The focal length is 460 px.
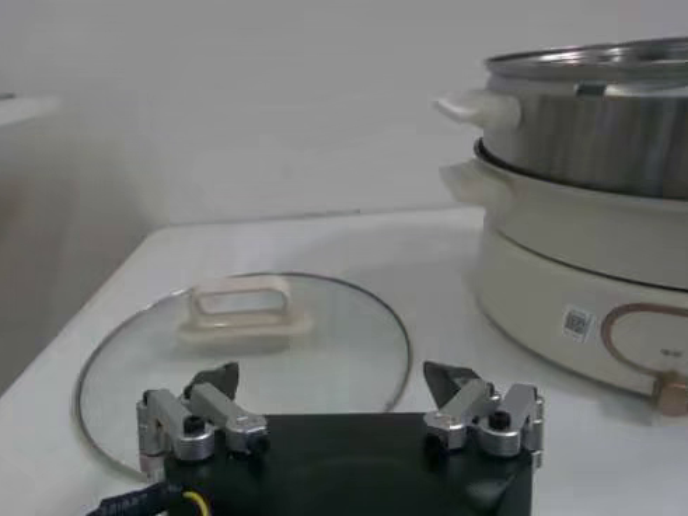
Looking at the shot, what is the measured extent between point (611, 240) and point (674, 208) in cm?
4.0

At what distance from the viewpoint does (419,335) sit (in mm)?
420

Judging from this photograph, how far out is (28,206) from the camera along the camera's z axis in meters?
0.670

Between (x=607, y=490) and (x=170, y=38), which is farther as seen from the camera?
(x=170, y=38)

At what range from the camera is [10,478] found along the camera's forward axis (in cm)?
28.7

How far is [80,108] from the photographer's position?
61.9 centimetres

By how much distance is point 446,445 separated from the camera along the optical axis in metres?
0.151

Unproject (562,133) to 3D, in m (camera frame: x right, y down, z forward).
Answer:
(0.137, -0.078, 0.301)

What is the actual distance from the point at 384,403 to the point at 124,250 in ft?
1.784

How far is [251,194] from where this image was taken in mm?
686

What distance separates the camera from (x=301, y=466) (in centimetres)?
14.2

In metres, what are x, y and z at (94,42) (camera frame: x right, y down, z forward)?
(-0.332, -0.286, 0.587)

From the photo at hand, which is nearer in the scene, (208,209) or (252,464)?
(252,464)

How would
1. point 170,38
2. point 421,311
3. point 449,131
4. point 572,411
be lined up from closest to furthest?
point 572,411
point 421,311
point 170,38
point 449,131

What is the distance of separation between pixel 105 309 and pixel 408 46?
1.628ft

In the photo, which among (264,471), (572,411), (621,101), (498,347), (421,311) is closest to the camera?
(264,471)

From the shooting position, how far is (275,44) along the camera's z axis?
60.2 cm

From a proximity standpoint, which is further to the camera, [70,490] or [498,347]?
[498,347]

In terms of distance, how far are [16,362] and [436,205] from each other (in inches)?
30.85

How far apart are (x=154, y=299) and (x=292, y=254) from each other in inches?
6.94

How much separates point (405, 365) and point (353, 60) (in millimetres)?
424

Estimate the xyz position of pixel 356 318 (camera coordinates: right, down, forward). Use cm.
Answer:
(1.1, 5.8, 44.2)

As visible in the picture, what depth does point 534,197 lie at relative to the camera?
33.0 cm
